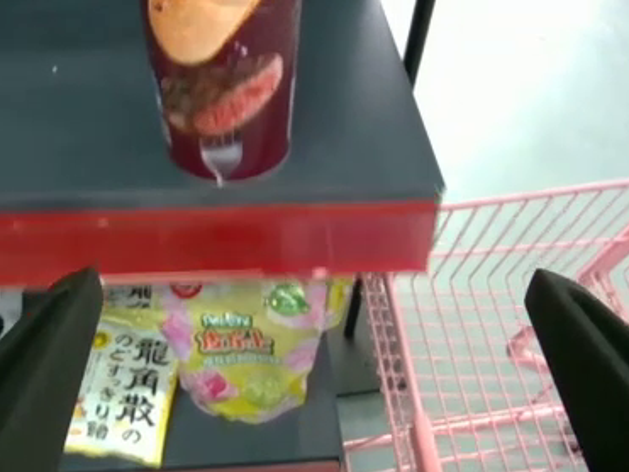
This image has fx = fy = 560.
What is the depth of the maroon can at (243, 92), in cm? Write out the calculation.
True span ≈ 5.9 cm
Opposite edges: (160, 92), (294, 92)
Apparent span = 294 - 160 = 134 px
Distance from the camera = focal length * true span / apparent span = 560 * 5.9 / 134 = 24.7 cm
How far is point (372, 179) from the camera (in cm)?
28.0
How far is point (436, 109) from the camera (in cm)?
189.9
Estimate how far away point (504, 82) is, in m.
1.998
